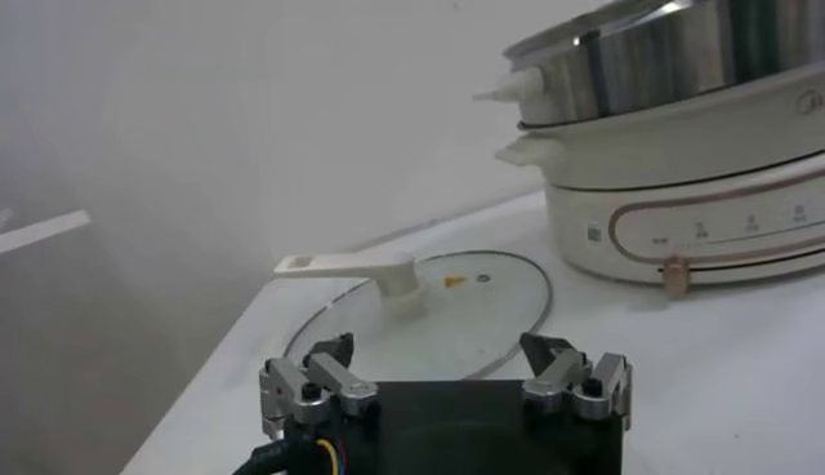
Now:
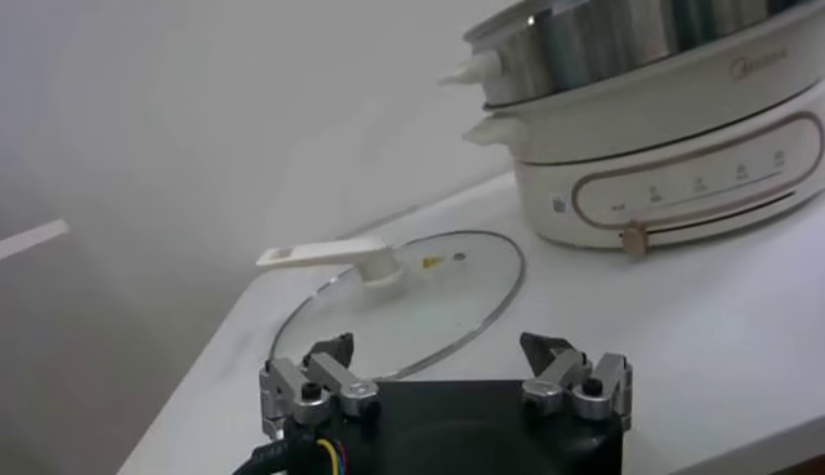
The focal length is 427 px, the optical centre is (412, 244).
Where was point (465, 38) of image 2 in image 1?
[506, 54]
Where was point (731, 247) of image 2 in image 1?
[782, 292]
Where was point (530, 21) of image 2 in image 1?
[575, 41]
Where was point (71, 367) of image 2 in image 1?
[80, 357]
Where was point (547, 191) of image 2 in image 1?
[582, 218]
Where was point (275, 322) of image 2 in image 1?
[287, 330]
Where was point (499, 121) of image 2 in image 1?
[536, 142]
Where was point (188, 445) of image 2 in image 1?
[191, 456]
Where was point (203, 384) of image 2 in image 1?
[210, 389]
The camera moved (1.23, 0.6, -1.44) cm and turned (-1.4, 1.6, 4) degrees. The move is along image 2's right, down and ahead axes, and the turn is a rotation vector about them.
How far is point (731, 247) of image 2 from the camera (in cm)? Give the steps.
Same point in image 1: (782, 292)
Lens distortion: small
With the camera's turn undone = (782, 292) rotated by (1.4, -1.6, -4) degrees = (763, 256)
Shift in x = 763 - 731 = 32 px
Pixels from centre = 763 - 412 = 351 px
Depth = (focal length * move right - pixels from centre * move ahead) / shift = (427 * 1.23 - 351 * (-1.44)) / 32 = (525.21 - (-505.44)) / 32 = 1030.65 / 32 = 32.2 cm
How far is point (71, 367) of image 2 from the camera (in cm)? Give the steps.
Same point in image 1: (80, 357)
Lens distortion: small
With the camera's turn undone = (80, 357) rotated by (1.4, -1.6, -4) degrees = (71, 372)
Shift in y = 372 - 367 = 5 px, too small to triangulate
Estimated depth ≈ 84.7 cm
